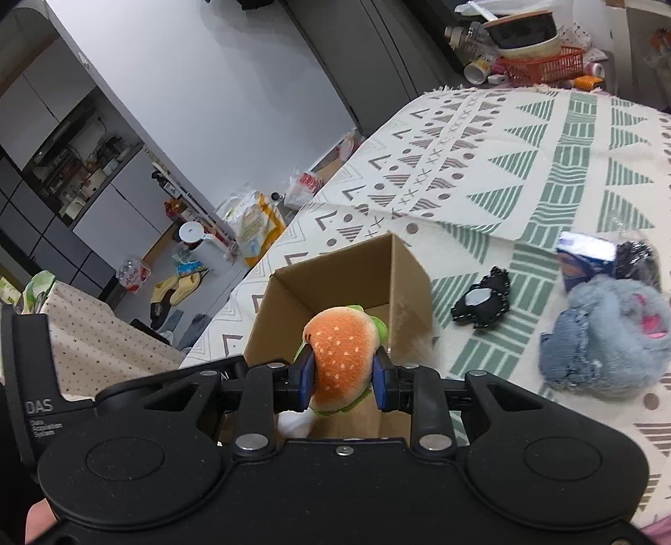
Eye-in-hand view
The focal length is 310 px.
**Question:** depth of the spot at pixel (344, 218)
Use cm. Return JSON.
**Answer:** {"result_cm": 48.1}

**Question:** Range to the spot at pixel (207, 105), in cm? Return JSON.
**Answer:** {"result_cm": 111.6}

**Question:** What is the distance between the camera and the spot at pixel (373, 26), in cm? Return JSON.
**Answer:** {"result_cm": 100.2}

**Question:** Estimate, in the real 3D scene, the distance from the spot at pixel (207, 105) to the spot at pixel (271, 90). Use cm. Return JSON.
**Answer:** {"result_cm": 32.3}

